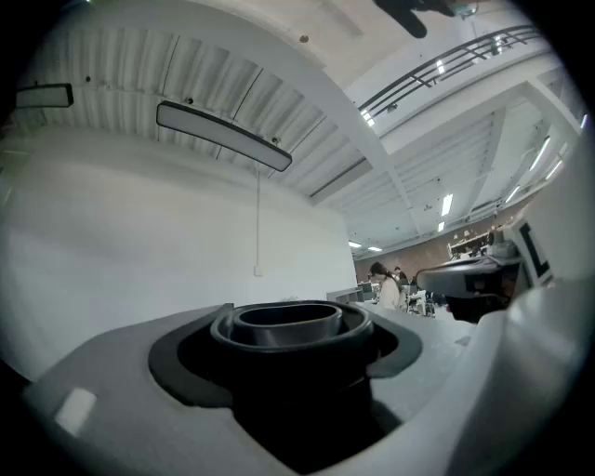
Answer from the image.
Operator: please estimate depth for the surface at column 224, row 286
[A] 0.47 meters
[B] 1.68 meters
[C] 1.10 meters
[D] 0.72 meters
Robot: [C] 1.10 meters
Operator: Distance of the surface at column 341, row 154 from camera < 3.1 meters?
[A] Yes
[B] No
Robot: [A] Yes
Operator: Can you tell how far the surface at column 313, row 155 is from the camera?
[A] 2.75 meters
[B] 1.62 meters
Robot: [B] 1.62 meters
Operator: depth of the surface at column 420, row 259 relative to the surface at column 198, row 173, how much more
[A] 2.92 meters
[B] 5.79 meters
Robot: [A] 2.92 meters
